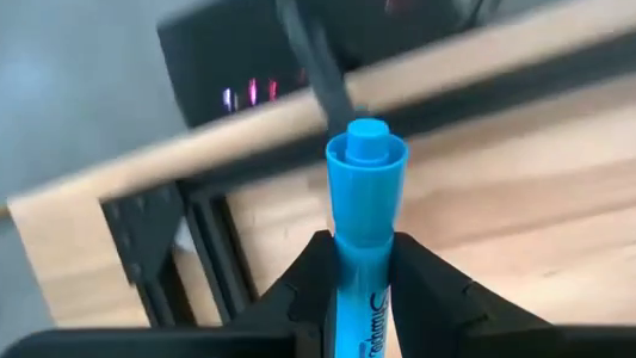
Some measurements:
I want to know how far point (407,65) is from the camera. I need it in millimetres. 207 millimetres.
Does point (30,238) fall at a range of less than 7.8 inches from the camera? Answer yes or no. No.
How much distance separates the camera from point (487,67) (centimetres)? 19.5 centimetres.
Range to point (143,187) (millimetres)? 243 millimetres.
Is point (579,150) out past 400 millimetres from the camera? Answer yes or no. No.
